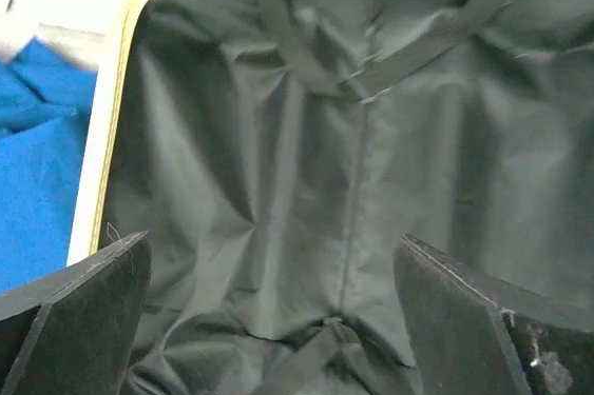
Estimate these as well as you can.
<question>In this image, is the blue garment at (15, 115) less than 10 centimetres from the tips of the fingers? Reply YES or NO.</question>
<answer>NO</answer>
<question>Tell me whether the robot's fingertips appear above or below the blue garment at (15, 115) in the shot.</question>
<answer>below</answer>
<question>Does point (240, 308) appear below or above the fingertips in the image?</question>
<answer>below</answer>
